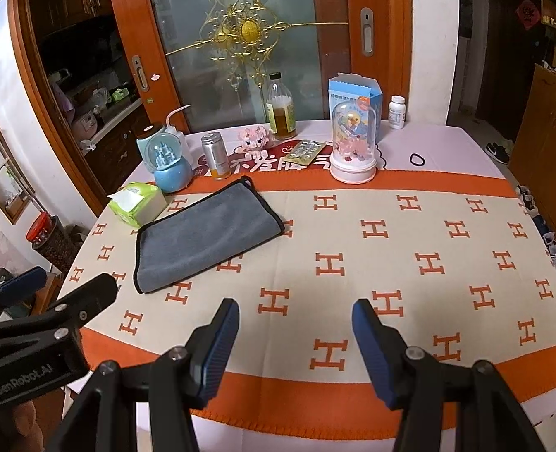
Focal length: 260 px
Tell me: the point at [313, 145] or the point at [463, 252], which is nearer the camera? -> the point at [463, 252]
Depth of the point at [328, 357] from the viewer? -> 30.3 centimeters
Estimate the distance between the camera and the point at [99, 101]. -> 127.4 centimeters
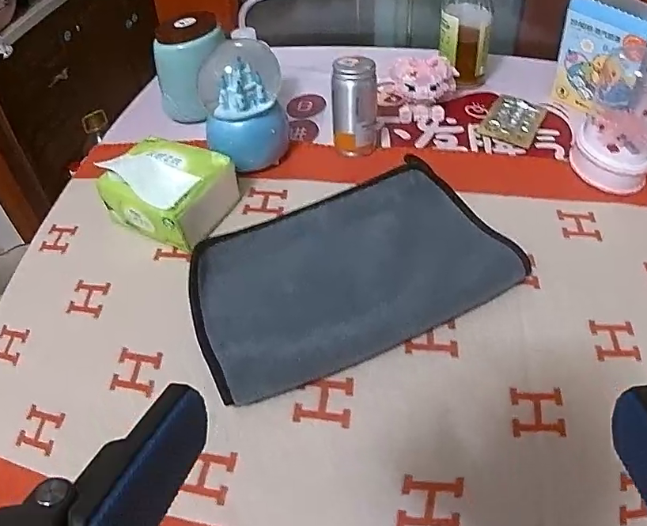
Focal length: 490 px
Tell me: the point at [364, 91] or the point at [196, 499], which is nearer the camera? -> the point at [196, 499]
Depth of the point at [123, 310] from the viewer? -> 45.9 centimeters
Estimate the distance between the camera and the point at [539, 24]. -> 74.0 centimeters
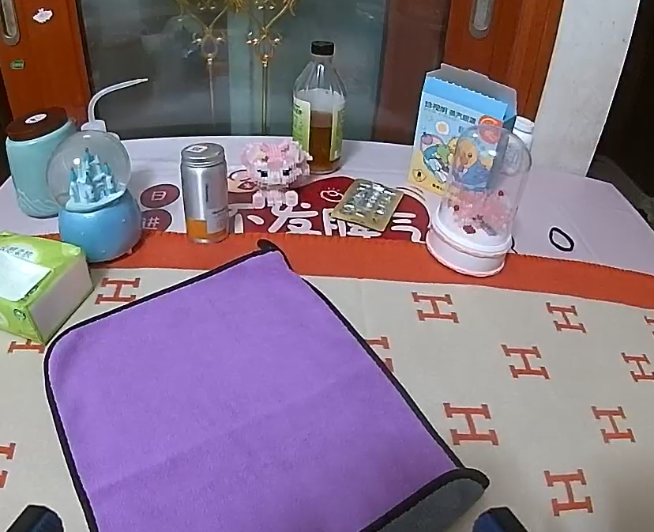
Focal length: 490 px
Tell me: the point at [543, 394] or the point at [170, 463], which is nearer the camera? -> the point at [170, 463]
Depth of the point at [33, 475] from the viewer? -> 32.2 centimeters
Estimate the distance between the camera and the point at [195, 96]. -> 83.3 centimeters
